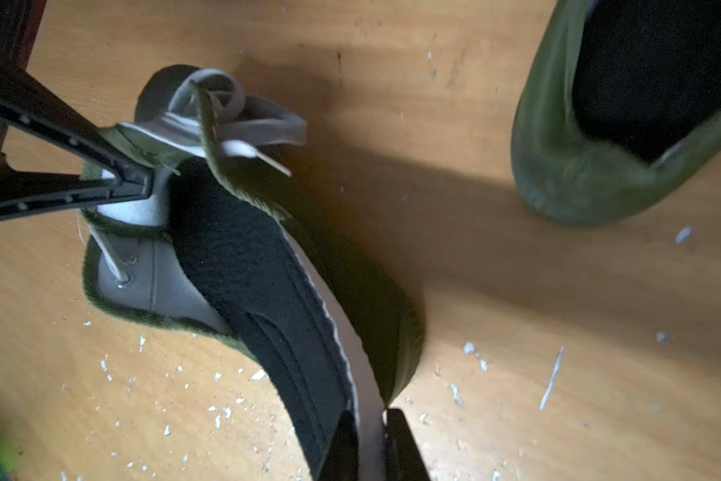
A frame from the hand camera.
Straight-line range from the fingertips to the black insole at <692, 13>: 20.5cm.
